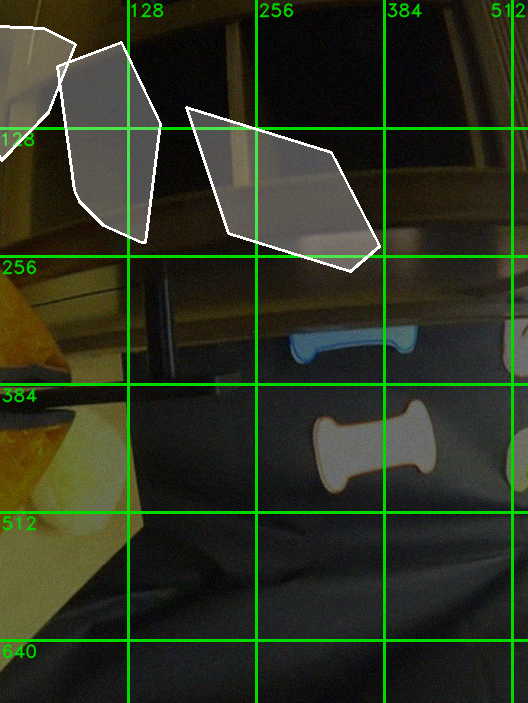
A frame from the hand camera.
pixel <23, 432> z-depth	112 mm
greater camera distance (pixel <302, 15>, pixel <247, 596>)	Pixel <247, 596>
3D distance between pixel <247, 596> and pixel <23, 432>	1033 mm
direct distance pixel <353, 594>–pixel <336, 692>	299 mm
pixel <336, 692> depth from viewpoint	708 mm
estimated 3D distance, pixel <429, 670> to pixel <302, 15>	996 mm
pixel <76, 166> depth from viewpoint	596 mm
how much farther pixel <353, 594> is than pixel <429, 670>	283 mm
